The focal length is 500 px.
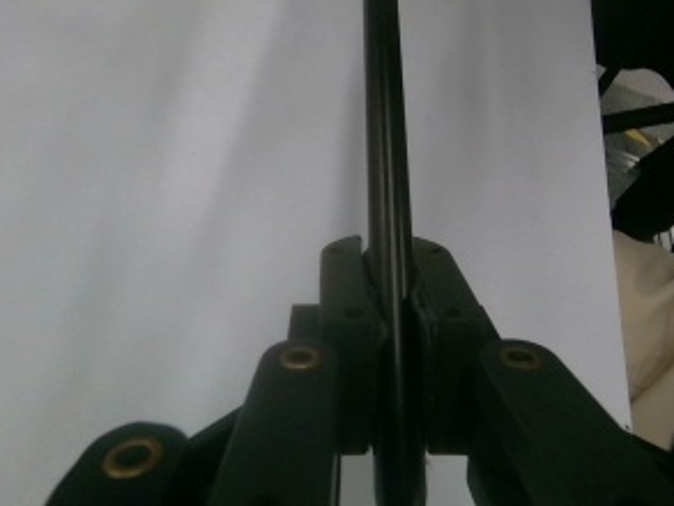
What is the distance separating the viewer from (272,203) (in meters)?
0.177

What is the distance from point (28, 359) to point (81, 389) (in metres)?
0.016

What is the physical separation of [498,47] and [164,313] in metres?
0.225

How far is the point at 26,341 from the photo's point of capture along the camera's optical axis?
13.2 cm

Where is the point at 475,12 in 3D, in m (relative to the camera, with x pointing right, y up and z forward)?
(0.077, 0.134, 0.277)

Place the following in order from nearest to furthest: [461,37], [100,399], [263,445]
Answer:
[263,445] → [100,399] → [461,37]

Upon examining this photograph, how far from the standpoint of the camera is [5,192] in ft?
0.486

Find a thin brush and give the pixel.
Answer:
(387, 180)

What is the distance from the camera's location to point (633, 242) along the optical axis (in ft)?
1.152

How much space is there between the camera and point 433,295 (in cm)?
8.6

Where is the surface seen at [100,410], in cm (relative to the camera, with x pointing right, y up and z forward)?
(-6.2, -4.1, 13.0)

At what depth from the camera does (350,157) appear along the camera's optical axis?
0.653 ft

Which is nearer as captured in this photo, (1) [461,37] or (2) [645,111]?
(1) [461,37]

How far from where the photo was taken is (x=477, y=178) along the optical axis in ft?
0.712

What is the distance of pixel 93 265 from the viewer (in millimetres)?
147

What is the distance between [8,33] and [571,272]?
0.234 meters

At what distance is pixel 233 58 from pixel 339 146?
0.186ft
